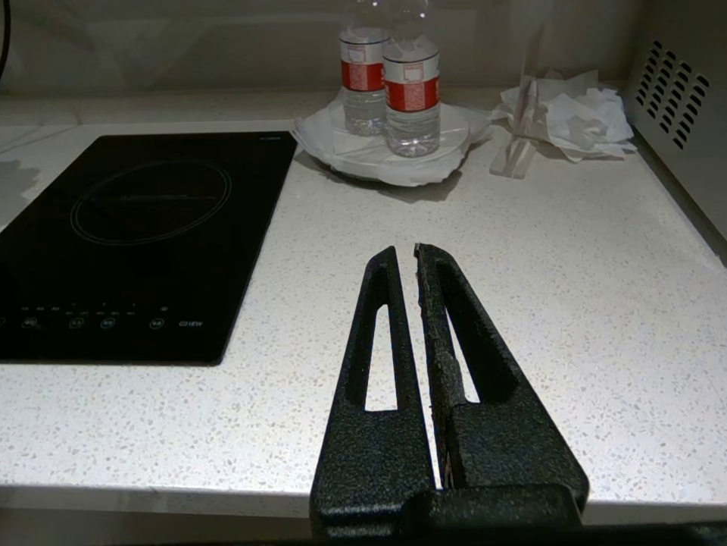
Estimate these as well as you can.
Q: Which is closer: the point at (497,244), the point at (214,376)? Answer in a sentence.
A: Comparing the point at (497,244) and the point at (214,376), the smaller distance from the camera belongs to the point at (214,376).
Q: distance from camera to the point at (357,85)? Answer in a sentence.
A: The camera is separated from the point at (357,85) by 60.0 centimetres.
Q: Checking: how far is the point at (725,340) from my camera right now? Answer in a sentence.
A: From the viewpoint of this photo, the point at (725,340) is 39.3 centimetres away.
Q: Distance of the point at (645,101) relative to the point at (617,488)? Answer in a sentence.
A: The point at (645,101) lies at a distance from the point at (617,488) of about 49.3 centimetres.
Q: Need depth of the point at (29,59) from the camera. Answer in a sentence.
A: The camera is separated from the point at (29,59) by 73.3 centimetres.
